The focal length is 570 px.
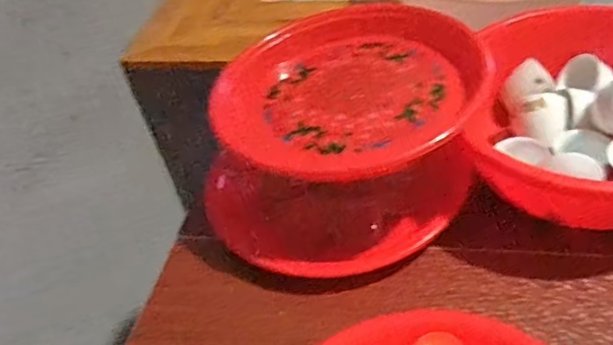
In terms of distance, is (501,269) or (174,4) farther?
(174,4)

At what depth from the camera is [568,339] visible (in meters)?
0.434

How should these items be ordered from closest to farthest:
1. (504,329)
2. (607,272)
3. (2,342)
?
(504,329)
(607,272)
(2,342)

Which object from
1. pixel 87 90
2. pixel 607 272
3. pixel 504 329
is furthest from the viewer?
pixel 87 90

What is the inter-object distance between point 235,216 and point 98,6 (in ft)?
1.650

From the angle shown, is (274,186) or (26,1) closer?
(274,186)

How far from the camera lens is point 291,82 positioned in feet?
1.907

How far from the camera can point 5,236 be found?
0.705 meters

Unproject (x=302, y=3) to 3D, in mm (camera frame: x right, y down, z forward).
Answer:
(-4, -277, 953)

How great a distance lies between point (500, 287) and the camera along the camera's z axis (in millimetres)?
479

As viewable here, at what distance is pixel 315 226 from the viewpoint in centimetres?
53.4

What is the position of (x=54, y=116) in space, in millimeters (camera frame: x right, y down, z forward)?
(-324, -72, 778)

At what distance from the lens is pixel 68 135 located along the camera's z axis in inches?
31.72

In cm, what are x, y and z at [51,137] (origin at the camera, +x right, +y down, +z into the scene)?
(-32.6, -4.4, 77.5)

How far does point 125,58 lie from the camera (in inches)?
36.33

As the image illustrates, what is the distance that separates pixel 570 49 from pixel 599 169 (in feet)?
0.631

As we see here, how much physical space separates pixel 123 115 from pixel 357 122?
535 mm

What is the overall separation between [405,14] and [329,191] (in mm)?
228

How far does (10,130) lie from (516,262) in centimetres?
59.1

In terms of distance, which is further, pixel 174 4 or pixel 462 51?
pixel 174 4

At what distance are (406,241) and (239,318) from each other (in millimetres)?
165

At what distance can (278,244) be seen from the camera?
1.733 feet

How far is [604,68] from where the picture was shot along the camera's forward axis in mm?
568
